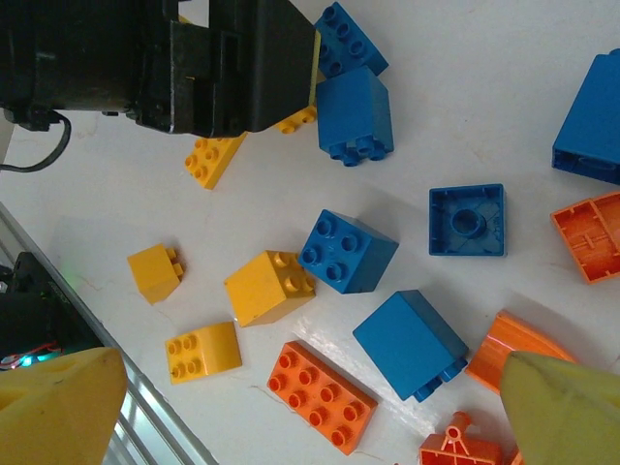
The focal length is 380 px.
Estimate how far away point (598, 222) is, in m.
0.15
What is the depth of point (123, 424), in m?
0.32
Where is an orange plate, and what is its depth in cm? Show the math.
Pixel: (334, 406)
Opposite edges: (276, 364), (363, 430)
Size in the image = sqrt((363 - 276)^2 + (430 - 364)^2) = 109 px
Physical size: about 6.1 cm
Depth = focal length * physical size / size in the image = 380 * 6.1 / 109 = 21.3 cm
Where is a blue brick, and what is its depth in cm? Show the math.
Pixel: (417, 351)
Opposite edges: (377, 308), (442, 381)
Size in the image = sqrt((442 - 377)^2 + (381 - 308)^2) = 98 px
Physical size: about 4.6 cm
Depth = focal length * physical size / size in the image = 380 * 4.6 / 98 = 17.8 cm
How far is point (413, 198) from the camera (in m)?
0.21
